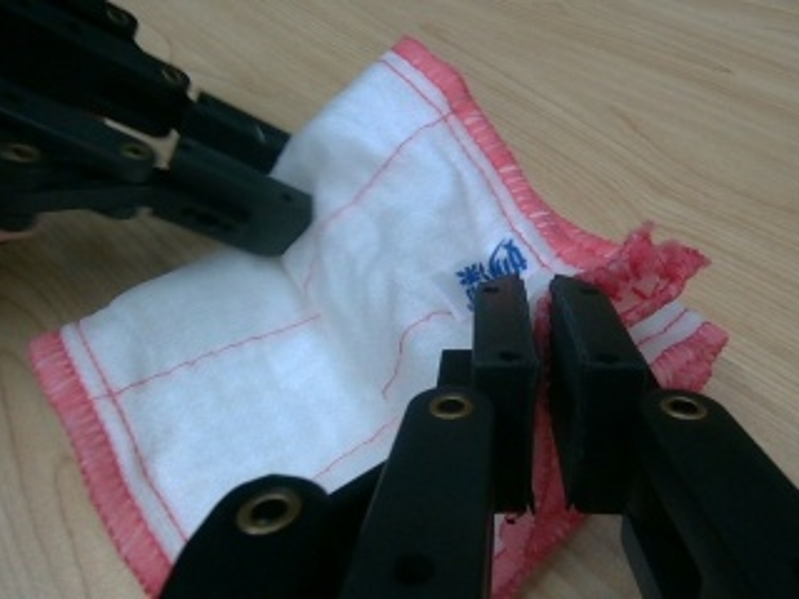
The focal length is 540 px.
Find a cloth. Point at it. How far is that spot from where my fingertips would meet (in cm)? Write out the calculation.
Where the fingertips would meet: pixel (524, 330), depth: about 11.2 cm
Cloth: pixel (240, 375), depth: about 14.0 cm
Forward = object depth - fingertip depth = 14.0 - 11.2 = 2.8 cm
Right of the fingertips: about -7.1 cm
Down from the fingertips: about 1.3 cm
Distance = sqrt(forward^2 + right^2 + down^2) = sqrt(2.8^2 + (-7.1)^2 + 1.3^2) = 7.7 cm
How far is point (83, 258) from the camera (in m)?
0.191
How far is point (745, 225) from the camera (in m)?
0.186
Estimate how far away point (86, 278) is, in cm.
18.5
